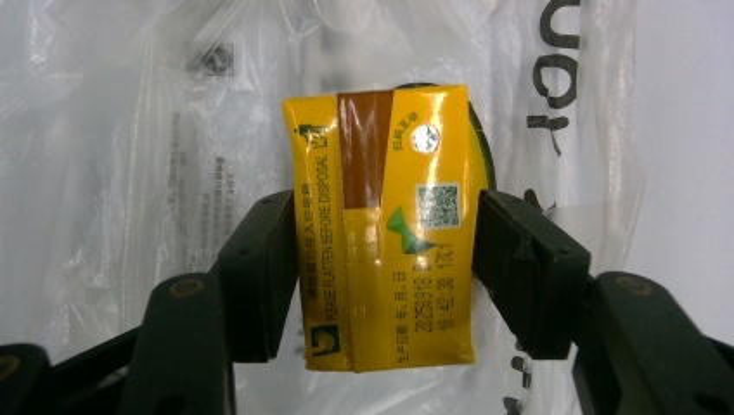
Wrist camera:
Quick one: is the yellow carton at x=388, y=159 under 2 cm wide? Reply YES or NO.
NO

What is the depth value of the plastic bag at x=146, y=83 (centimetres)? Just the number.
16.6

What depth would a depth sensor at the camera report for the yellow carton at x=388, y=159 (centimetres)? Just the number.
8.0

Kindly provide the distance between the yellow carton at x=388, y=159 and the plastic bag at x=146, y=83. I need it in centimetres. Just the number.
14.2

